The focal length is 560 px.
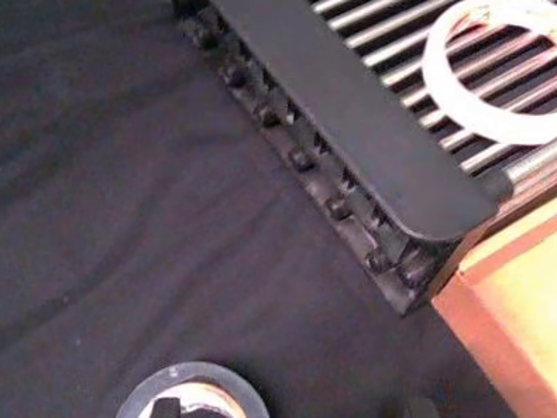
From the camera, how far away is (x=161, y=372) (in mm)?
209

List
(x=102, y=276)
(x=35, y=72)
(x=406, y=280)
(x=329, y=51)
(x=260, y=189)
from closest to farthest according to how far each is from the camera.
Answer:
(x=329, y=51)
(x=406, y=280)
(x=102, y=276)
(x=260, y=189)
(x=35, y=72)

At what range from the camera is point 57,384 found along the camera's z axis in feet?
0.75

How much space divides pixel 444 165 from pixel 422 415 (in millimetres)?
79

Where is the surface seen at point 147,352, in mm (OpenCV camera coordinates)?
(-56, 62, 235)

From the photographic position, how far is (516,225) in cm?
22.4

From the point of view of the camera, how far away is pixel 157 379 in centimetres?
20.7

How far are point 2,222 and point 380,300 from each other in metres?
0.18

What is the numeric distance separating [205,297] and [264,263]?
0.103ft

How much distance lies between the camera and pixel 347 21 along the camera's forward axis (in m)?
0.32

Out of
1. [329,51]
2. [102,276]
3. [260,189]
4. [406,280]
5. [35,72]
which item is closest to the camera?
[329,51]

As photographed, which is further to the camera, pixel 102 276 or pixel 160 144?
pixel 160 144

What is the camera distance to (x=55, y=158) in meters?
0.28

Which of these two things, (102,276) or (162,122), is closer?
(102,276)

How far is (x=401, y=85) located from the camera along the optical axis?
0.30 metres

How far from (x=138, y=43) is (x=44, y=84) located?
0.06 meters

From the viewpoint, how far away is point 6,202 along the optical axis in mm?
272

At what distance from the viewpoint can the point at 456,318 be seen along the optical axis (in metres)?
0.23

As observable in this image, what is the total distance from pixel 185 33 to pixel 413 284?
0.20 metres

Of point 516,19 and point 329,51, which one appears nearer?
point 329,51

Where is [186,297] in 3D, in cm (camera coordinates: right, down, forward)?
(-4.1, 4.0, 24.8)

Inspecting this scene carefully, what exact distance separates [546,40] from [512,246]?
0.15 m

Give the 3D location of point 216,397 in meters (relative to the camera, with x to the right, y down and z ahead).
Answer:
(-0.024, 0.073, 0.209)
